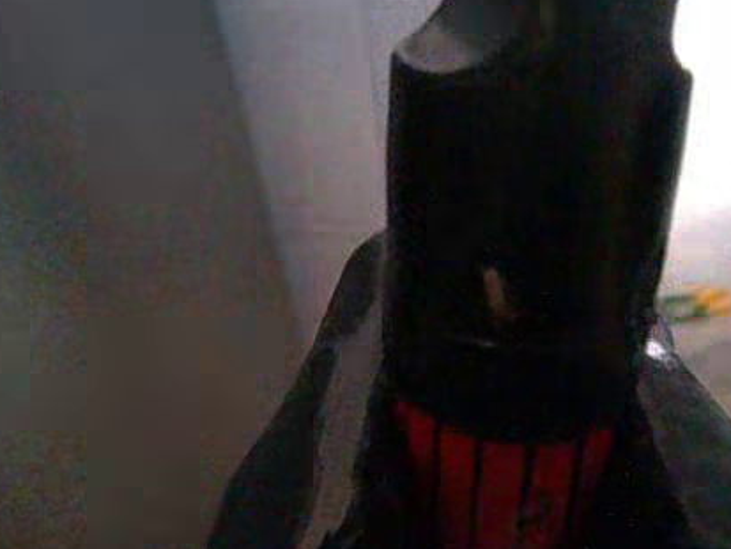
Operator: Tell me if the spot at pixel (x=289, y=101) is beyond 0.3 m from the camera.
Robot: Yes.
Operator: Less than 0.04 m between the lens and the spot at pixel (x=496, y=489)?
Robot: No.
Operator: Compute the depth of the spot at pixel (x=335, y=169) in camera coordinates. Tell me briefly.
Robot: 0.679 m or so.
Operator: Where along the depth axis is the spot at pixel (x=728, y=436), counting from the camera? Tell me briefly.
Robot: The camera is 0.061 m from the spot at pixel (x=728, y=436).
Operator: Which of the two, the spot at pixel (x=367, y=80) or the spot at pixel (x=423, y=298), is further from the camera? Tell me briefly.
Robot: The spot at pixel (x=367, y=80) is farther.
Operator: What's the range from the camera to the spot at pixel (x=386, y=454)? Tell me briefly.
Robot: Estimated at 0.062 m.
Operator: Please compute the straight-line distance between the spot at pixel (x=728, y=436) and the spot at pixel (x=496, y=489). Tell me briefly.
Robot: Straight line: 0.021 m.
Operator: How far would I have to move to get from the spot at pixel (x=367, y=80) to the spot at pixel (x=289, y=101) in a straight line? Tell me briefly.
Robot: Approximately 0.074 m.
